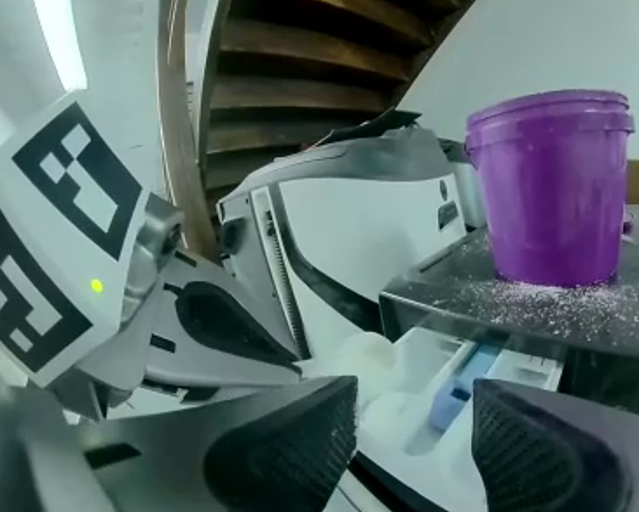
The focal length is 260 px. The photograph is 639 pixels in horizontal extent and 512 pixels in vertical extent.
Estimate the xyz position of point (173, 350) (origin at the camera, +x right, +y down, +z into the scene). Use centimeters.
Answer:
(-7.4, 4.5, 13.0)

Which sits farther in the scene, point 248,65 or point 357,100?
point 357,100

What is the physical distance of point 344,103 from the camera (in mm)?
1526

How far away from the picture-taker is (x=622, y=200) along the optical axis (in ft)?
0.41

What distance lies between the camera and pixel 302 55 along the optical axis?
111.0cm

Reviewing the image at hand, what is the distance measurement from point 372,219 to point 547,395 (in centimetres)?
46.9

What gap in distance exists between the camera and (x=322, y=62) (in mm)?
1178

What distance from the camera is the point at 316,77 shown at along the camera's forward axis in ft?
4.47

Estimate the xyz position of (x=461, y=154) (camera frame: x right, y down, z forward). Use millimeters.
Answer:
(581, -444, 962)

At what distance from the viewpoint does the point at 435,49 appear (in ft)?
4.20

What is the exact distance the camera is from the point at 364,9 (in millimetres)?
980

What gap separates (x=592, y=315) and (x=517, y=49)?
1628mm

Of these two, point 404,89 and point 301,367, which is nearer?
point 301,367

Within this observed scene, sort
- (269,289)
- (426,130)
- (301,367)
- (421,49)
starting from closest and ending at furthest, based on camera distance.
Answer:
(301,367) → (426,130) → (269,289) → (421,49)

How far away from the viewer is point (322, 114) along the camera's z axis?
163.0 centimetres

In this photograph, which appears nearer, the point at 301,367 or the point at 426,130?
the point at 301,367

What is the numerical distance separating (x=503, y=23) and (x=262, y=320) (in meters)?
1.79

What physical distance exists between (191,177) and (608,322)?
5.341 feet

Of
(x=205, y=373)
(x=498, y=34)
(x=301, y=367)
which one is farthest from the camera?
(x=498, y=34)

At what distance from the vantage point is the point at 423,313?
0.23 meters

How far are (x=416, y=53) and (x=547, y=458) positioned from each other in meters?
1.99

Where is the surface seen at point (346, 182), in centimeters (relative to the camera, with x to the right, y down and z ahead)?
(4.8, -14.2, 50.3)

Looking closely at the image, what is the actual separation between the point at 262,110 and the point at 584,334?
5.118 feet
